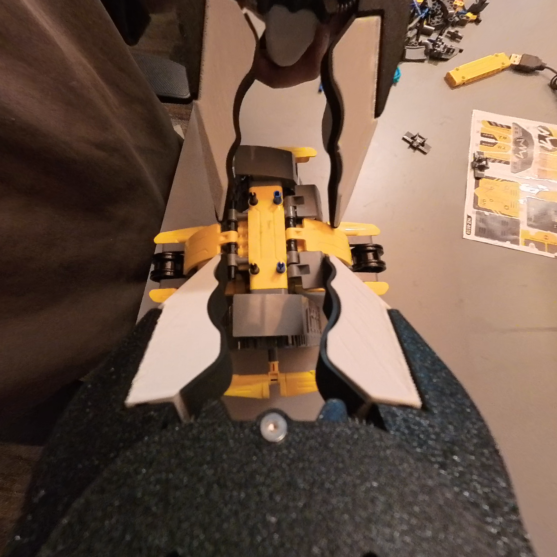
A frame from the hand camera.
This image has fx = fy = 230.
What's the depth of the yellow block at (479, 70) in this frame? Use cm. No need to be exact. About 33 cm.
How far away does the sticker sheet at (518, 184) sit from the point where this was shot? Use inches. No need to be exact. About 12 in.
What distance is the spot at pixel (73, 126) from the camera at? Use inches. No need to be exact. About 7 in.
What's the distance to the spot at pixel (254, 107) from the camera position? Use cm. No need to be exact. About 32 cm.
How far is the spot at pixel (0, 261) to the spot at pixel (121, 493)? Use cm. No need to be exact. About 20 cm.
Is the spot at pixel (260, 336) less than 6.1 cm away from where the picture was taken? No.
